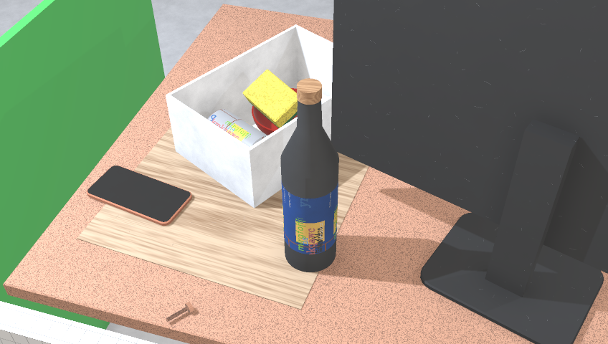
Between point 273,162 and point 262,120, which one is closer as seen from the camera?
point 273,162

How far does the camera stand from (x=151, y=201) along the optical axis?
108.6 centimetres

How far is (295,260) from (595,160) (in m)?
0.422

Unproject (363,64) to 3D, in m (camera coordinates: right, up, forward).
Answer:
(0.078, 0.142, 0.907)

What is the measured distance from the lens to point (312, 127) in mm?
835

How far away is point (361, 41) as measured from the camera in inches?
34.87

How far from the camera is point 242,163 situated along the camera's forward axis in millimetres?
1035

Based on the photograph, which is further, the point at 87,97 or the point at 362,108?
the point at 87,97

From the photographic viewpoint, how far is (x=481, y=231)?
1.030 m

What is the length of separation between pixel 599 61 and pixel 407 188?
450 millimetres

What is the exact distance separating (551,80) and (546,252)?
0.337 meters

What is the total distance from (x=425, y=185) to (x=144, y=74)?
93.8 cm

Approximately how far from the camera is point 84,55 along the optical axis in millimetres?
1409

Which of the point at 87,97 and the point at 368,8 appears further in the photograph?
the point at 87,97

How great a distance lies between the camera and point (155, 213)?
1.065 metres

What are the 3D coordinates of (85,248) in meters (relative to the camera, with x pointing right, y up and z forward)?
(-0.327, -0.114, 1.027)

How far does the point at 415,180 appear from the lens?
973 millimetres

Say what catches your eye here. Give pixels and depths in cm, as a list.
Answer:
- sponge (272,98): 115.3 cm
- phone (140,195): 109.5 cm
